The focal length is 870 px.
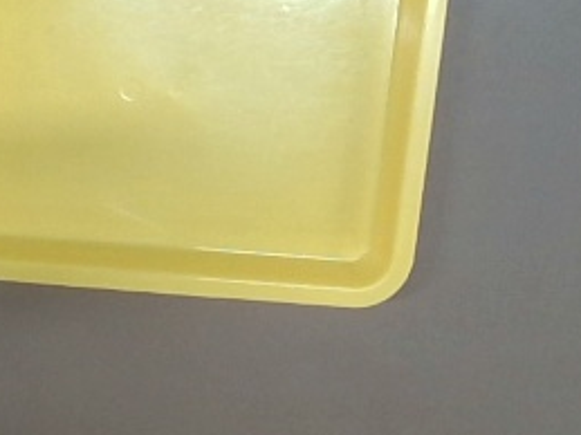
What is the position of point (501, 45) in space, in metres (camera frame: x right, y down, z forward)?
(0.138, -0.115, 0.602)

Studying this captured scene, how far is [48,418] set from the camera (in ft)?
2.03

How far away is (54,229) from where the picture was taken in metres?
0.59

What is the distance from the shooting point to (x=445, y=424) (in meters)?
0.66

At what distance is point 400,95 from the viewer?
23.27 inches

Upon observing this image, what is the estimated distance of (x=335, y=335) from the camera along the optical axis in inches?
24.86

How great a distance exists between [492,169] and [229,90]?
188 millimetres

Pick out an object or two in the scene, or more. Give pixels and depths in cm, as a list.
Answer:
- yellow tray [182,122]: 58.4 cm

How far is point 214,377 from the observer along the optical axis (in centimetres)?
62.7

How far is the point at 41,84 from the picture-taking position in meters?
0.57

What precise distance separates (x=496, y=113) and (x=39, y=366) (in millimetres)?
363

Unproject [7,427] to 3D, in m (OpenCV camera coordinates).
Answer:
(-0.205, 0.153, 0.615)

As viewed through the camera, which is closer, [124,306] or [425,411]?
[124,306]

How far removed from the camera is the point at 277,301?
618 mm

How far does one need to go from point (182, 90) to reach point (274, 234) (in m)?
0.12

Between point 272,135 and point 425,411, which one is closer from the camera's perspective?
point 272,135

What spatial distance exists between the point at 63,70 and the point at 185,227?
13.6cm
